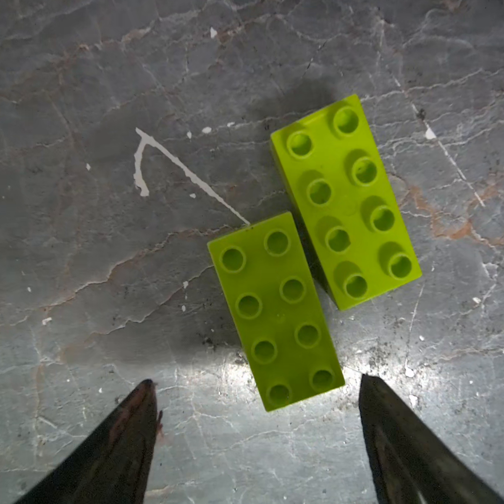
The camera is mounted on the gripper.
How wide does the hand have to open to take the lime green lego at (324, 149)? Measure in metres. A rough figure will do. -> That'd be about 0.03 metres.
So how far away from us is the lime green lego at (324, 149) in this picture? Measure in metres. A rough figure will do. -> About 0.10 metres from the camera.
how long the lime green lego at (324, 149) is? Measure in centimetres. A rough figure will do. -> 6 centimetres, roughly.
